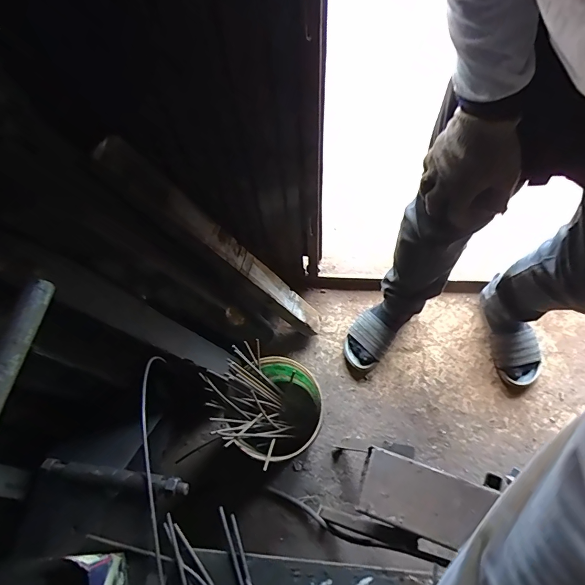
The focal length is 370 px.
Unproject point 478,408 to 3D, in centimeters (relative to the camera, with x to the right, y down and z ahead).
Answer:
(43.4, 27.0, 86.7)

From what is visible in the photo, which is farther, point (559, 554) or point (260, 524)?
point (260, 524)

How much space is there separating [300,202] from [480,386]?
0.616m

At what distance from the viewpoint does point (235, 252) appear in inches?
28.45

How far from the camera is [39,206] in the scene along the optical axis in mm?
492

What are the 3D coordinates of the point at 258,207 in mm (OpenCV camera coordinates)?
(-65, -164, 719)

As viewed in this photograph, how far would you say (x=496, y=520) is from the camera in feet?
0.812

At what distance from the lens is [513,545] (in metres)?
0.234

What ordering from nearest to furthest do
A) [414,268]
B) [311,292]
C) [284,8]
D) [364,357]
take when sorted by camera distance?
[284,8]
[414,268]
[364,357]
[311,292]

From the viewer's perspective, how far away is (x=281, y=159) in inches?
23.06

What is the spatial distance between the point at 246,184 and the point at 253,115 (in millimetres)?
153

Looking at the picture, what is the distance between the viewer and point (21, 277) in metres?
0.462

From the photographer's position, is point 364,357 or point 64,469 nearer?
point 64,469

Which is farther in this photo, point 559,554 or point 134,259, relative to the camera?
point 134,259

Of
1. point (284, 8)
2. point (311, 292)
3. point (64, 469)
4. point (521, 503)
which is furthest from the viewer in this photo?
point (311, 292)

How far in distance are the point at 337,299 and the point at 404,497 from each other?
52.9 centimetres

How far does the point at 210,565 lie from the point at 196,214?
20.29 inches

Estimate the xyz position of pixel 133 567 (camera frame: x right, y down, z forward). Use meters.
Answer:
(-0.196, 0.340, 0.458)

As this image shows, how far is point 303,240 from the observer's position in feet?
2.757

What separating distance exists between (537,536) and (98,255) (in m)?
0.572

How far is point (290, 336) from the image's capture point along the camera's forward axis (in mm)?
974

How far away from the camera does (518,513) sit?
0.791 ft

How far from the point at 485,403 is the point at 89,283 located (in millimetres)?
858
